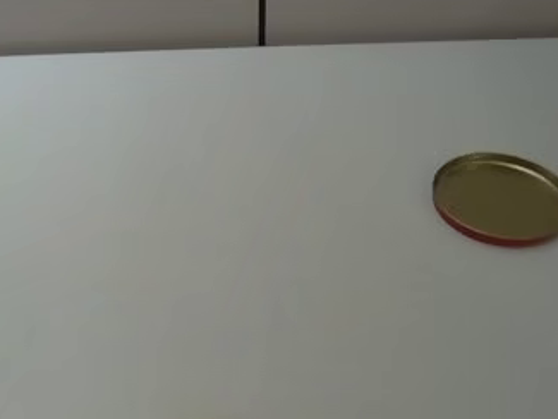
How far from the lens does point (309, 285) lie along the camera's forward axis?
31.1cm

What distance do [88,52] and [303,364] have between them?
28.2cm

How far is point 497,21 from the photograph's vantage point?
47.1cm

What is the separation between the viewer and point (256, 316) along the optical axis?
0.974 feet

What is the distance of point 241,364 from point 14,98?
238mm

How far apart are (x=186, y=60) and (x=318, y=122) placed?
102 mm

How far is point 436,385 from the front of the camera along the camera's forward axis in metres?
0.27

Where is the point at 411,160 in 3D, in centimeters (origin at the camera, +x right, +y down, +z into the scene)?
(7.1, -2.6, 38.1)

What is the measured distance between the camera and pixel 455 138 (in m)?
0.40

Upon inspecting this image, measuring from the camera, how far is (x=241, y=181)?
14.35 inches

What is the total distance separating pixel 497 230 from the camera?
0.34 metres

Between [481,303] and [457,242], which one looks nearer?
[481,303]

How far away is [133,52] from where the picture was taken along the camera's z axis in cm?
45.7

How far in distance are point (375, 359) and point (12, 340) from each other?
15.6 cm

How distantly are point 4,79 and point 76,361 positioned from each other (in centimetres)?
22.6

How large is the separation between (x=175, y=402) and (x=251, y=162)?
0.15 metres

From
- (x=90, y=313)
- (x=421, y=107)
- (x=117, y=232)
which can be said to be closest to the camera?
(x=90, y=313)

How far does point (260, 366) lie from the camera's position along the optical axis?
0.28 m

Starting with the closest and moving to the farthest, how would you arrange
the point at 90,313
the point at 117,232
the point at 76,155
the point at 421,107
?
1. the point at 90,313
2. the point at 117,232
3. the point at 76,155
4. the point at 421,107

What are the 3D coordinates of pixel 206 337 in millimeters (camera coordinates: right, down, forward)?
(-31, 55, 287)

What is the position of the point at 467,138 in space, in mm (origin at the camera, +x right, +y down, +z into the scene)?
(105, -39, 398)

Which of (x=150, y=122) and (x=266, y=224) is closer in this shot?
(x=266, y=224)

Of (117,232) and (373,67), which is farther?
(373,67)
